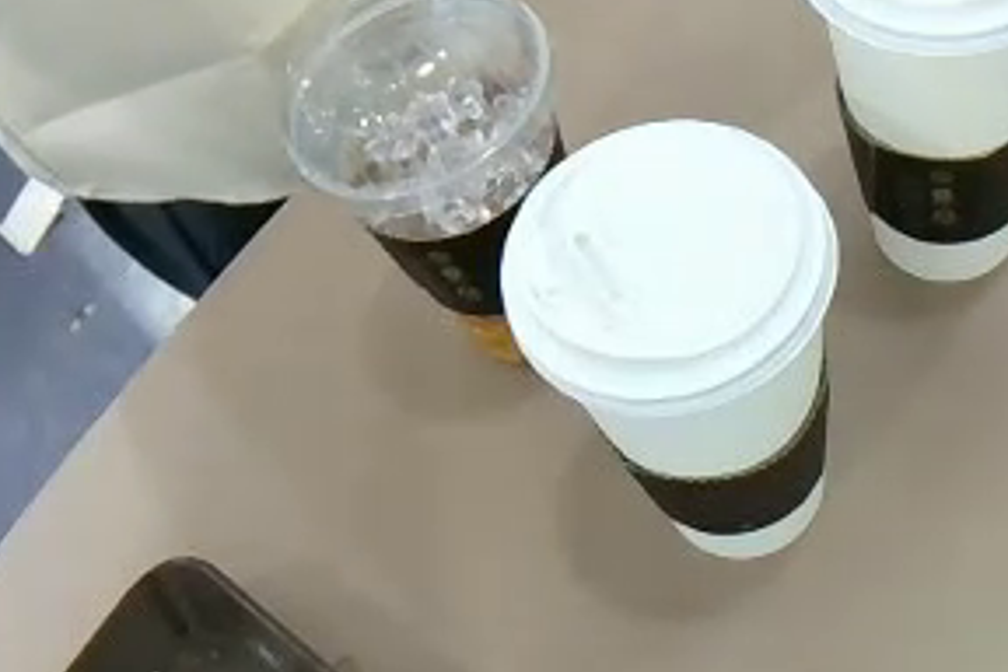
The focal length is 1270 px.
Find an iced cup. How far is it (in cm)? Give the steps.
Location: (425, 71)
Edges: (374, 235), (547, 51)
Size in the image = √((547 − 374)² + (235 − 51)²) = 253 px
True size ≈ 8.1 cm
Distance = focal length × true size / size in the image = 1270 × 8.1 / 253 = 40.7 cm
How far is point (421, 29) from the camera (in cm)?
37.8
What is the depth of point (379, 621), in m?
0.487
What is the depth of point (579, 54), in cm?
57.9
